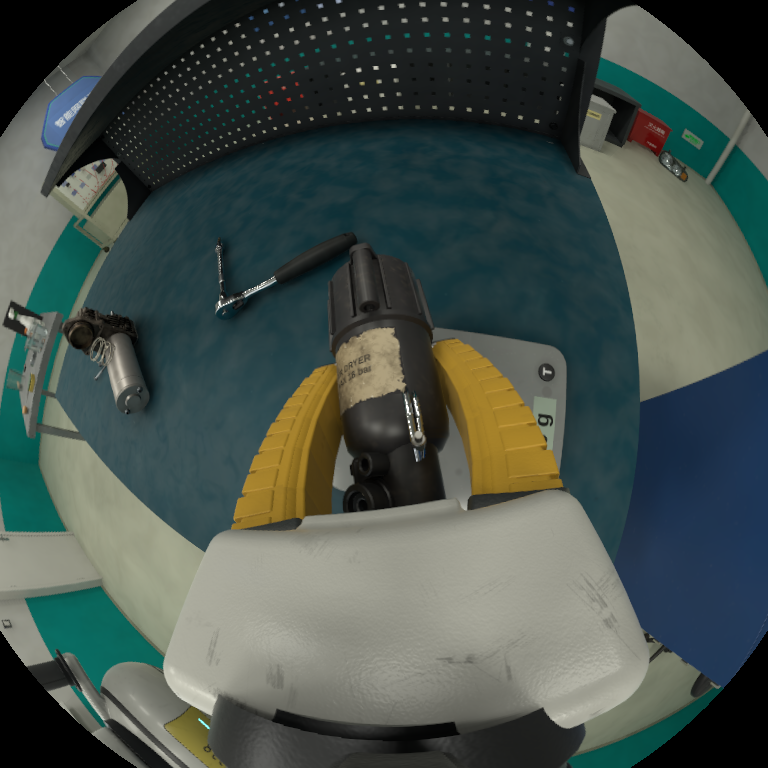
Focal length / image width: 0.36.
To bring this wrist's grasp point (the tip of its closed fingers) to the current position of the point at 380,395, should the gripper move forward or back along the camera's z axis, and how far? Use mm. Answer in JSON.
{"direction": "back", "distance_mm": 52}

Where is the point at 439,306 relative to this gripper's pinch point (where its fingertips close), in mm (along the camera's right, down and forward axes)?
(57, -79, 118)

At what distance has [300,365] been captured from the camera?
29.7 cm

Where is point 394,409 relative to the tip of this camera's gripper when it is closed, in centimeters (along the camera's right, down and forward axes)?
(0.1, 1.6, -5.5)

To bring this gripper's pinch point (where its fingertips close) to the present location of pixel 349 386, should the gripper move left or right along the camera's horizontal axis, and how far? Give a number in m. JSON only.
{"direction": "left", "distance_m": 0.020}

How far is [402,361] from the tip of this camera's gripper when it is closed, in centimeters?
4.6

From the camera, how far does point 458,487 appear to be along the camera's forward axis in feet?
0.729

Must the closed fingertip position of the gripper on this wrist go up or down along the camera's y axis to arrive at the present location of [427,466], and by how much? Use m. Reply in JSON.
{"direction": "down", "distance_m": 0.040}

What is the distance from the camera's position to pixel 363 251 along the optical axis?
5.49 inches

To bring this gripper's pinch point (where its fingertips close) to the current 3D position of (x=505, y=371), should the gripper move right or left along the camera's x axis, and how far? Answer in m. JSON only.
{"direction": "right", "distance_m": 0.110}

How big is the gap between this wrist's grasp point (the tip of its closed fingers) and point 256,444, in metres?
0.201

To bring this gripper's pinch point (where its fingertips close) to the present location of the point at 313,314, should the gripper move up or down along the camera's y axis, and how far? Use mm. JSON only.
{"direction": "up", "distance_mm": 77}

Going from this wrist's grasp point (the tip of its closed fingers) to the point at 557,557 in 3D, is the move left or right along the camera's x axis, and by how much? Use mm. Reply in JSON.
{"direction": "right", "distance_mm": 24}

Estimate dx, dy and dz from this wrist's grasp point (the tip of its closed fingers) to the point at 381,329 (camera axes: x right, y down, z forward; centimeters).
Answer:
(-0.5, -2.0, -3.9)

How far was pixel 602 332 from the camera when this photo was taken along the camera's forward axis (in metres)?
0.247

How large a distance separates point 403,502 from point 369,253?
12.8 centimetres

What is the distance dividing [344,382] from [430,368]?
0.137 ft

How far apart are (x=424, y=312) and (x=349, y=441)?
0.084 meters

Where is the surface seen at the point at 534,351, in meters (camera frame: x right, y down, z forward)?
(0.147, -0.032, 0.240)

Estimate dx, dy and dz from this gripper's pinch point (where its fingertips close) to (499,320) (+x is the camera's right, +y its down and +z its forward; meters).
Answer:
(0.120, -0.062, 0.103)
